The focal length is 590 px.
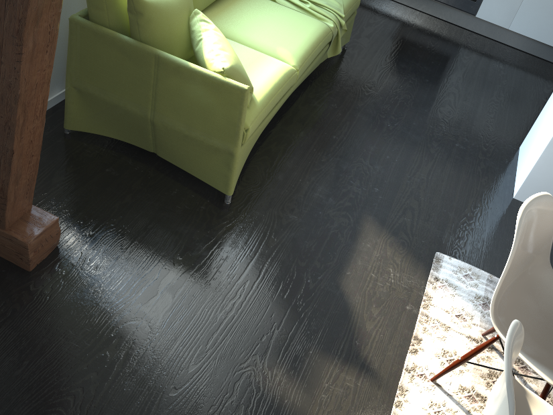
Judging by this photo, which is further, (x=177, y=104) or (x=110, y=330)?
(x=177, y=104)

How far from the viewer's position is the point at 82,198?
2.62 metres

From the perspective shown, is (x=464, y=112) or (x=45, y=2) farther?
(x=464, y=112)

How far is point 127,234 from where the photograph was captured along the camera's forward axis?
252 centimetres

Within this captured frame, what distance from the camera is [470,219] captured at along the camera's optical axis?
3.14 metres

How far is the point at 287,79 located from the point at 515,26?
9.78 feet

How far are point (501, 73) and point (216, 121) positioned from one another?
3.02 m

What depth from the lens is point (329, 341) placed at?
2332 millimetres

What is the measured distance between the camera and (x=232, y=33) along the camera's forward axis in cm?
314

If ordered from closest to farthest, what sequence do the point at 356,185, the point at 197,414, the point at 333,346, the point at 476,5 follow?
the point at 197,414, the point at 333,346, the point at 356,185, the point at 476,5

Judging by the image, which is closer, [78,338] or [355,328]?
[78,338]

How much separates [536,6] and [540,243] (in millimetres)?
3498

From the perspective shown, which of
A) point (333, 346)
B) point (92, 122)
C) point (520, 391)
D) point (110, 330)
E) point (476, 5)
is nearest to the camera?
point (520, 391)

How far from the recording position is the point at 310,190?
3.01m

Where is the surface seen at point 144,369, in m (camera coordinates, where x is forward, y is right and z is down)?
(2.07, -0.45, 0.56)

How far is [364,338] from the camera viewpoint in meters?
2.38

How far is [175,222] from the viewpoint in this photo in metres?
2.63

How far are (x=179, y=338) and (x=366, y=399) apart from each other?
28.4 inches

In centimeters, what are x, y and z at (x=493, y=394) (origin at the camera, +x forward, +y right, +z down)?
(160, 59, 51)

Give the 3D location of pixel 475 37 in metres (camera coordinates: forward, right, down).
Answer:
(5.12, 1.74, -1.48)

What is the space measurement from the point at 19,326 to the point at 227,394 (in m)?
0.76

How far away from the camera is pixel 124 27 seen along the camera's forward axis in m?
2.59

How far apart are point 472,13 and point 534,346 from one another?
3847 millimetres
